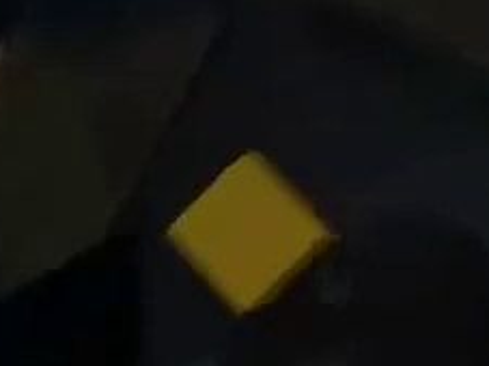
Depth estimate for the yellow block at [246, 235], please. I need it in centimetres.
I'd say 17.8 cm.

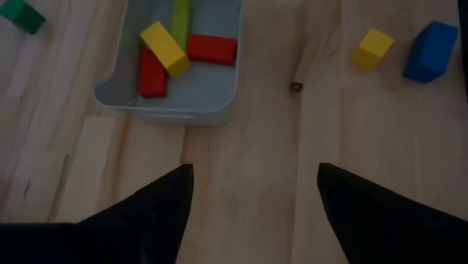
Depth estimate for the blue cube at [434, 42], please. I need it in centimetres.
I'd say 27.1 cm.

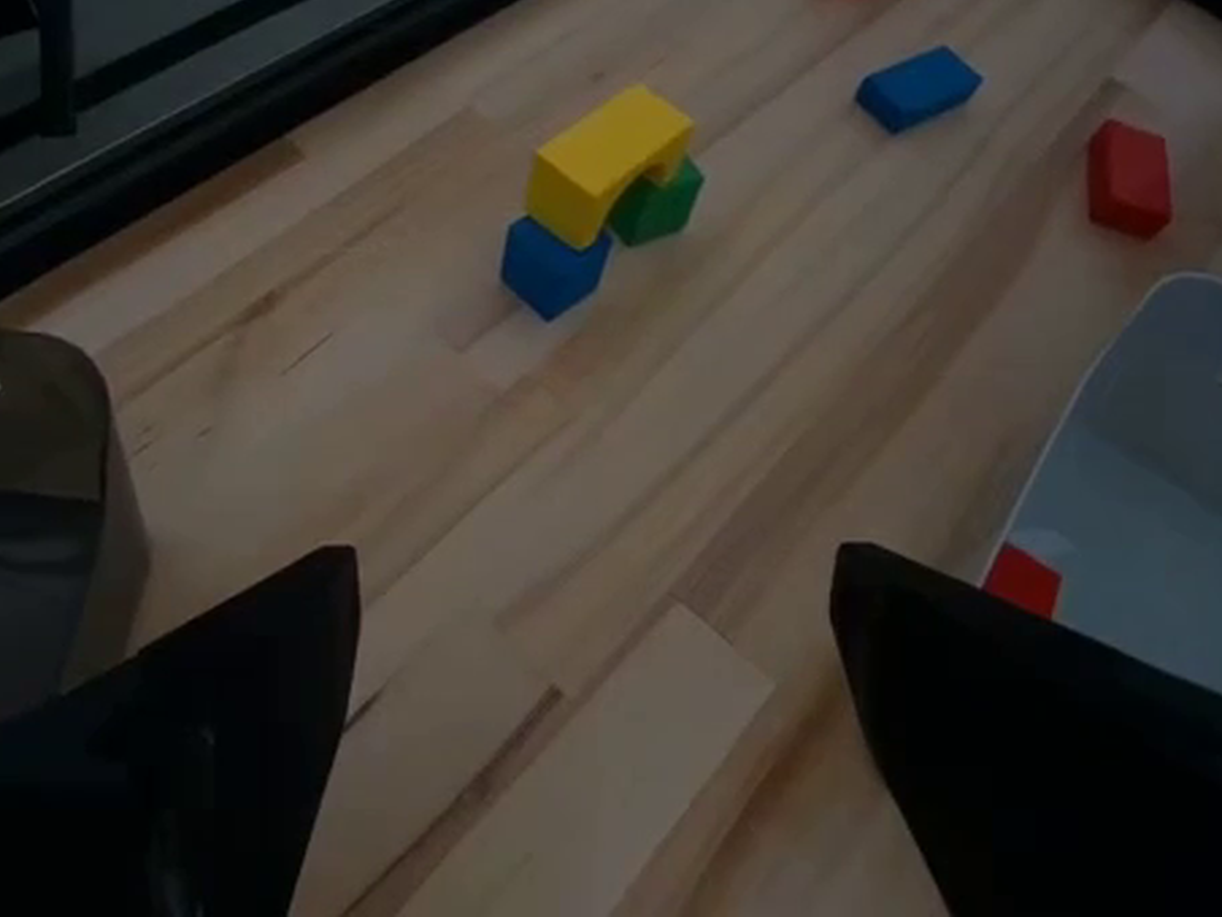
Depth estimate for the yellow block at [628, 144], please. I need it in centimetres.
I'd say 31.8 cm.

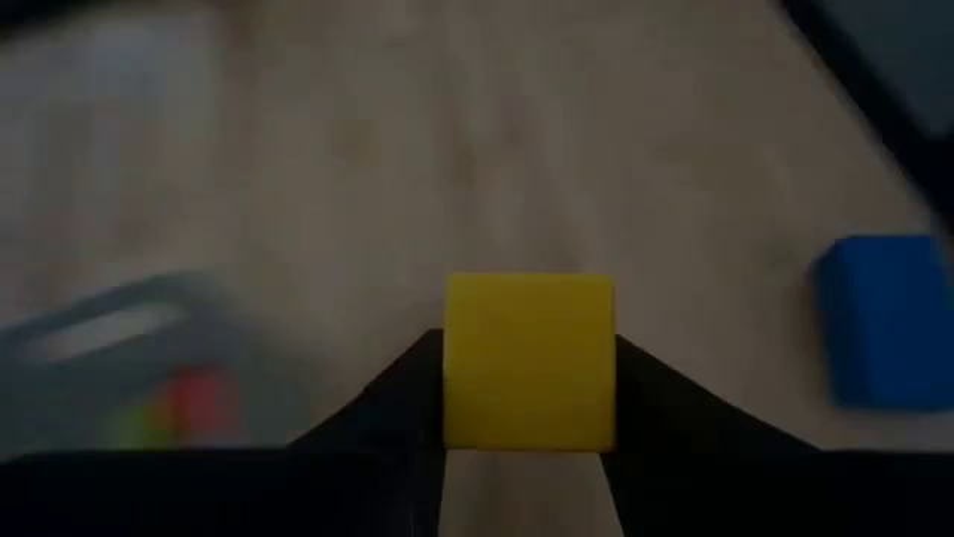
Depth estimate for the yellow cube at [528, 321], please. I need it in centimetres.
I'd say 8.1 cm.

